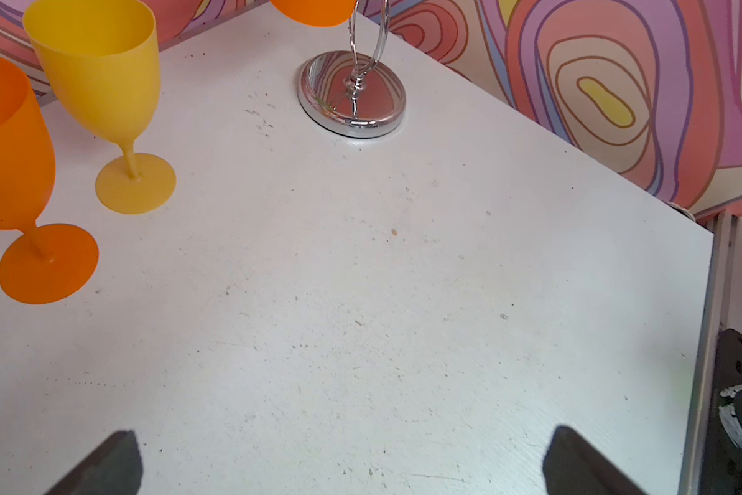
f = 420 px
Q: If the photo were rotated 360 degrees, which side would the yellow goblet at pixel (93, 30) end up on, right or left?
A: Left
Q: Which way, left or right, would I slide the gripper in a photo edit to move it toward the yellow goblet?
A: Left
